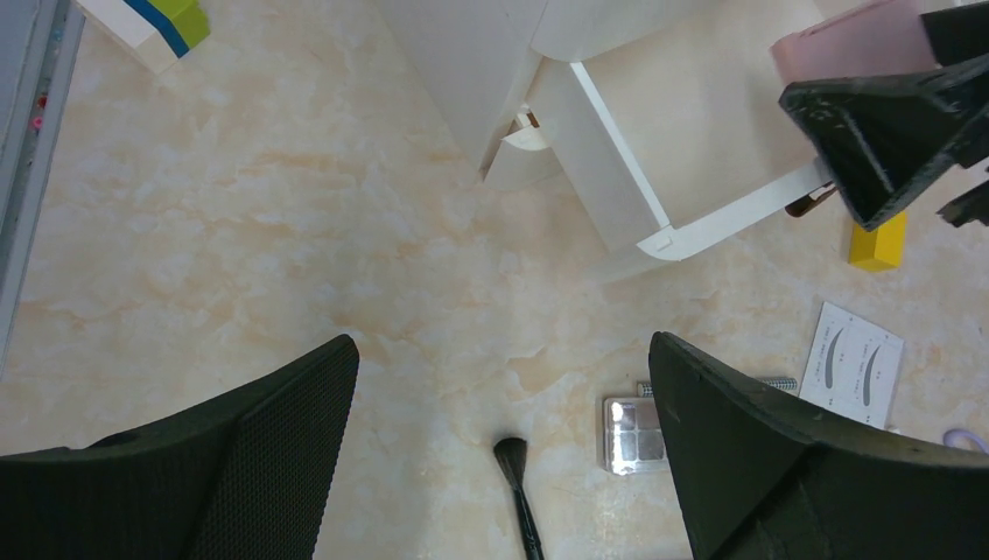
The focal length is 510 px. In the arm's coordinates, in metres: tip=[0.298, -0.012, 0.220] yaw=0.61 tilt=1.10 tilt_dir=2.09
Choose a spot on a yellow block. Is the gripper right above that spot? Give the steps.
Yellow block: at (877, 247)
Spot straight below the gripper: (446, 373)
Gap right in the image ≈ 0.340 m
Gap up in the image ≈ 0.102 m
Image right, in the arm's axes = (cos(yaw), sin(yaw)) = (cos(0.61), sin(0.61)) = (0.820, 0.573)
Image up, in the arm's axes = (-sin(yaw), cos(yaw)) = (-0.573, 0.820)
Move = gap right × image right + gap up × image up = 0.340 × (0.820, 0.573) + 0.102 × (-0.573, 0.820) = (0.220, 0.278) m
Target = tip + move = (0.298, -0.012) + (0.220, 0.278) = (0.518, 0.266) m
Distance to move = √(0.220² + 0.278²) = 0.355 m
Lined up (within 0.02 m)? 0.355 ≥ 0.02, so no
